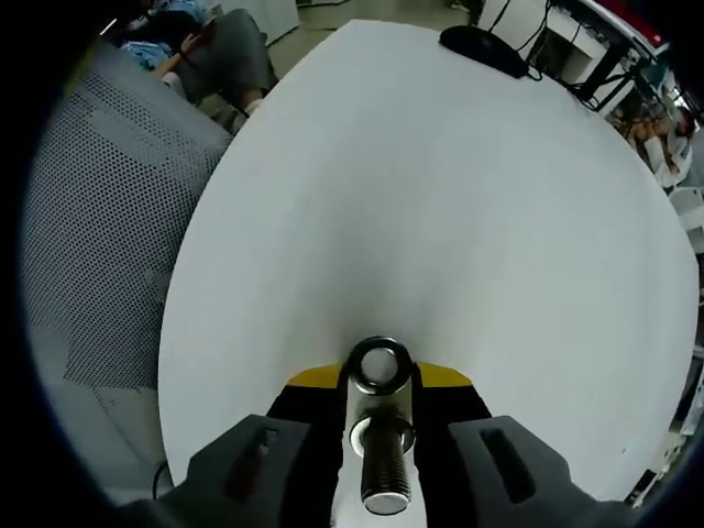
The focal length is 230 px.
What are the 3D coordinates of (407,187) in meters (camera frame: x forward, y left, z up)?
(0.144, -0.025, 0.049)

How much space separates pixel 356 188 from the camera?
0.144 metres

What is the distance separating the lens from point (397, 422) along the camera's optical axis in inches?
4.12

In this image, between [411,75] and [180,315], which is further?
[411,75]

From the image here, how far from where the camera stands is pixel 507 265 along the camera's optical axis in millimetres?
134

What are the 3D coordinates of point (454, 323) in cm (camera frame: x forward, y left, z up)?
(12.9, -5.2, -3.6)

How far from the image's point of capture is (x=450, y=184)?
14.4 centimetres

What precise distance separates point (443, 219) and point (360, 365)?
0.334 feet

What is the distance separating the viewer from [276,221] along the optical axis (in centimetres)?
14.2

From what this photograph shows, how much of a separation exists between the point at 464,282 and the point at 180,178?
0.781 ft

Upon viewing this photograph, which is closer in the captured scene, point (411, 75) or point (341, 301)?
point (341, 301)

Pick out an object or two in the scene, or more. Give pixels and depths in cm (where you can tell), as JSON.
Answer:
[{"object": "nut", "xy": [382, 436], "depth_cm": 8.9}, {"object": "metal ring", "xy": [380, 363]}, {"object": "mesh chair", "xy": [99, 220]}, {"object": "threaded stud", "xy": [385, 473]}]

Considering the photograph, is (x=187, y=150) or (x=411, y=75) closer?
(x=187, y=150)

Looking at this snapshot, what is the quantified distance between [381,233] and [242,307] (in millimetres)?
101

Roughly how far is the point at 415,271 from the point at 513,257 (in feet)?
0.231

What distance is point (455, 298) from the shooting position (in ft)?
0.432

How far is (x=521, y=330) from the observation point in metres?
0.127

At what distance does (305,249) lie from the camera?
0.138 meters
